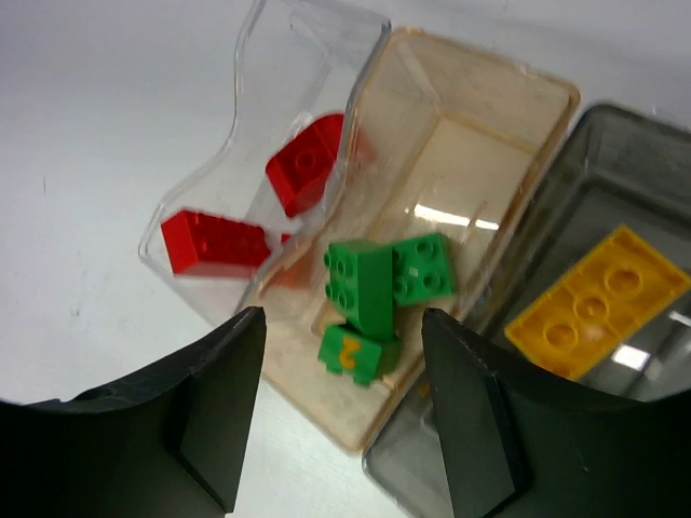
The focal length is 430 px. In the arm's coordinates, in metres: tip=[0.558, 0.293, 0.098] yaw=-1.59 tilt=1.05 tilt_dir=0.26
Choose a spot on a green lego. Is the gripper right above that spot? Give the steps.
Green lego: at (423, 264)
Spot straight below the gripper: (410, 314)
Error right in the image ≈ 0.012 m
Error up in the image ≈ 0.024 m
Image right, in the arm's axes = (cos(yaw), sin(yaw)) = (cos(-1.59), sin(-1.59)) = (-0.019, -1.000)
Image up, in the arm's axes = (-sin(yaw), cos(yaw)) = (1.000, -0.019)
Move = error right × image right + error up × image up = 0.012 × (-0.019, -1.000) + 0.024 × (1.000, -0.019) = (0.024, -0.012) m
New position = tip + move = (0.558, 0.293) + (0.024, -0.012) = (0.582, 0.281) m
Distance to move = √(0.024² + (-0.012)²) = 0.027 m
Lined up (within 0.02 m)? 0.027 ≥ 0.02, so no
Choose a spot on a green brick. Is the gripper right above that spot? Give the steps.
Green brick: at (356, 355)
Spot straight below the gripper: (410, 314)
Error right in the image ≈ -0.020 m
Error up in the image ≈ -0.018 m
Image right, in the arm's axes = (cos(yaw), sin(yaw)) = (cos(-1.59), sin(-1.59)) = (-0.019, -1.000)
Image up, in the arm's axes = (-sin(yaw), cos(yaw)) = (1.000, -0.019)
Move = error right × image right + error up × image up = -0.020 × (-0.019, -1.000) + (-0.018) × (1.000, -0.019) = (-0.018, 0.020) m
New position = tip + move = (0.558, 0.293) + (-0.018, 0.020) = (0.540, 0.313) m
Distance to move = √((-0.018)² + 0.020²) = 0.027 m
Lined up (within 0.02 m)? 0.027 ≥ 0.02, so no
